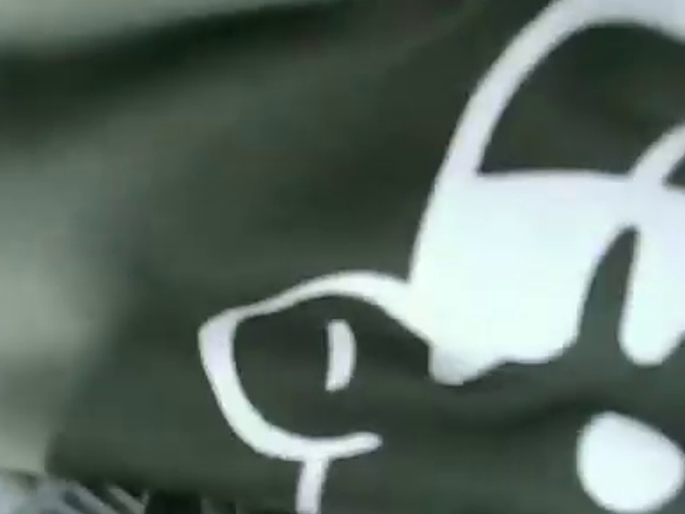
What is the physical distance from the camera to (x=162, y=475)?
3.98 inches

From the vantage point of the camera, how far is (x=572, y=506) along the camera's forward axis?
0.087 meters

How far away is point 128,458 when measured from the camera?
0.102 metres

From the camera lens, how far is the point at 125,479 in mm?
103
